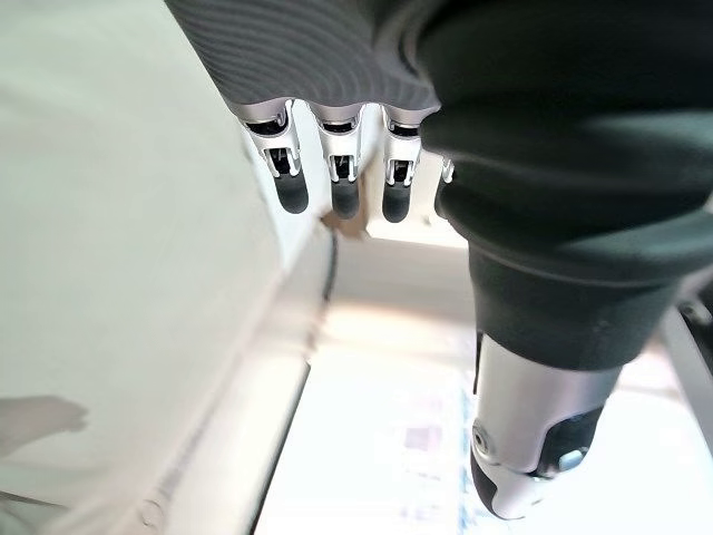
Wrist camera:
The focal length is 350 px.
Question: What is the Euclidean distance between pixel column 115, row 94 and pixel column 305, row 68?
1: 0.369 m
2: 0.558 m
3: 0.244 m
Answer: 1: 0.369 m

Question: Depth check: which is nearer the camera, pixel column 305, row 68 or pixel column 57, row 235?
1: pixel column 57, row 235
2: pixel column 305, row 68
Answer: 2: pixel column 305, row 68

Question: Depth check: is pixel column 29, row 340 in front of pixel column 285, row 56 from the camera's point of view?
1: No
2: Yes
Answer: 1: No

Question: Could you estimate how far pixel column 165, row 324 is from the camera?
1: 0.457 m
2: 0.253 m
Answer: 1: 0.457 m

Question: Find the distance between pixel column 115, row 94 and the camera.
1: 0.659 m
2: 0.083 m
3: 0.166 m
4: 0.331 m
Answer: 4: 0.331 m

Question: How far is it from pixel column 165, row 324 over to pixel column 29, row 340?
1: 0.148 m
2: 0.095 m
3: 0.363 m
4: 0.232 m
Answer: 1: 0.148 m

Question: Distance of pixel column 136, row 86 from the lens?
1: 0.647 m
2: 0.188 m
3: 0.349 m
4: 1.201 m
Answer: 3: 0.349 m

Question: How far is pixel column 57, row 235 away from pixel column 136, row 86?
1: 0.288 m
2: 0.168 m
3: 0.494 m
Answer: 2: 0.168 m

